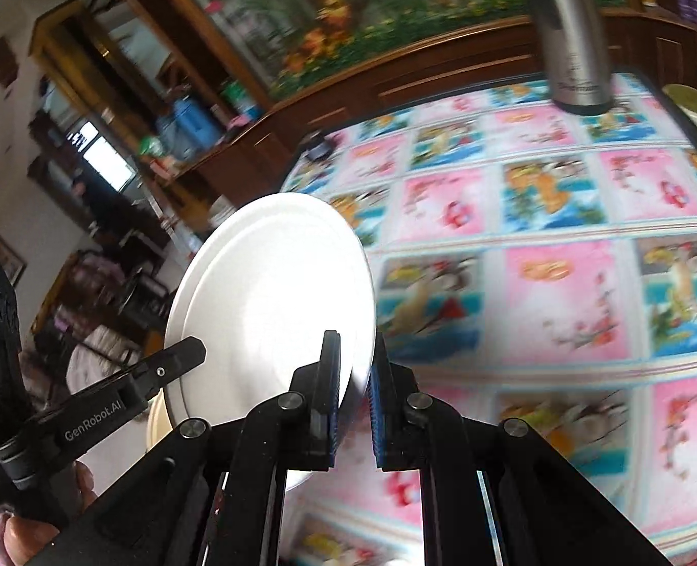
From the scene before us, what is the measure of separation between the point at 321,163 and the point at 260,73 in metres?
1.073

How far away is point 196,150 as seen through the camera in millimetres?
1632

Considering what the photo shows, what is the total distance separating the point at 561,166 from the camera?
1.034 feet

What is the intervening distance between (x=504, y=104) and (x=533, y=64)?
779 mm

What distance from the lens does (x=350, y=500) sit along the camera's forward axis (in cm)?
23.5

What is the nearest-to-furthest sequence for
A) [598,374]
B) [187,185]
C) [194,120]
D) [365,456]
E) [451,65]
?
[598,374]
[365,456]
[451,65]
[194,120]
[187,185]

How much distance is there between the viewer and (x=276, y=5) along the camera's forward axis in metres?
0.942

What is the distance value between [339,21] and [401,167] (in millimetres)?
1003

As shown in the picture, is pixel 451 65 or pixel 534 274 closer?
pixel 534 274

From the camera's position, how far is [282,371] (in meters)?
0.180

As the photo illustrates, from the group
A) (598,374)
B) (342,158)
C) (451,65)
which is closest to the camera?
(598,374)

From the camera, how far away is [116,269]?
2986 millimetres

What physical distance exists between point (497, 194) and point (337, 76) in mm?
1133

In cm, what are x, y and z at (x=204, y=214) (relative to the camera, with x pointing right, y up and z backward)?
(-108.1, 49.8, -214.9)

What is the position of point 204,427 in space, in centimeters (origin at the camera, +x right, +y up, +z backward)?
(-3.7, -3.7, -6.9)

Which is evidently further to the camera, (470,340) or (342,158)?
(342,158)

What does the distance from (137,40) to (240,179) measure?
294.1 centimetres

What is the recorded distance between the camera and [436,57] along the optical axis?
960 mm

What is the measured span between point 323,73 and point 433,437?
4.872 feet

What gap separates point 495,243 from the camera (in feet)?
1.030

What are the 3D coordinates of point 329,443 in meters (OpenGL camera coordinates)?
(-0.005, -0.040, -0.072)

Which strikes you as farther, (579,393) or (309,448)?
(579,393)

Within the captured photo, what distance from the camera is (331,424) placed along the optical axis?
77 mm
